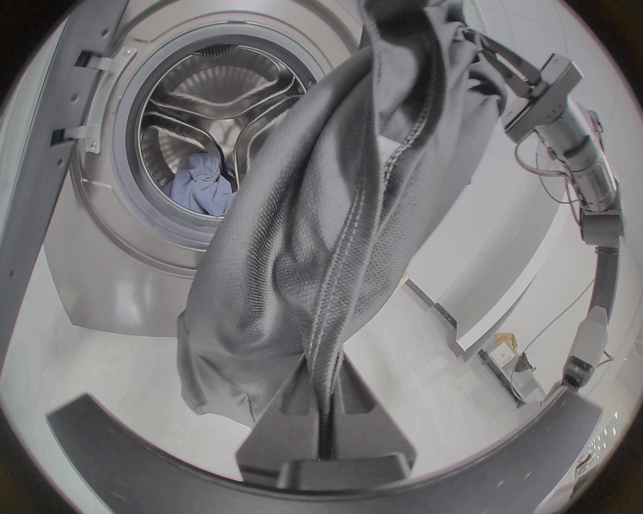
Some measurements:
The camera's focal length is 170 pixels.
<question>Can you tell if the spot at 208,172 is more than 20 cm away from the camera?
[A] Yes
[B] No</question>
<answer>[A] Yes</answer>
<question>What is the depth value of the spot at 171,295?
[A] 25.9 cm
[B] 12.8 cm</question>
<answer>[A] 25.9 cm</answer>
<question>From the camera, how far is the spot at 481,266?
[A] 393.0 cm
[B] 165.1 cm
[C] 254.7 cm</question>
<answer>[B] 165.1 cm</answer>
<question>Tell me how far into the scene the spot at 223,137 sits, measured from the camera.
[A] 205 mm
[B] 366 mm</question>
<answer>[B] 366 mm</answer>
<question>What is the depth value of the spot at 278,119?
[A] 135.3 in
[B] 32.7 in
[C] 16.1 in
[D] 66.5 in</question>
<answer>[C] 16.1 in</answer>
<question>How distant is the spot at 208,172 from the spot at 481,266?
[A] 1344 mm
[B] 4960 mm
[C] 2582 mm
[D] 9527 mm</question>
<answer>[C] 2582 mm</answer>
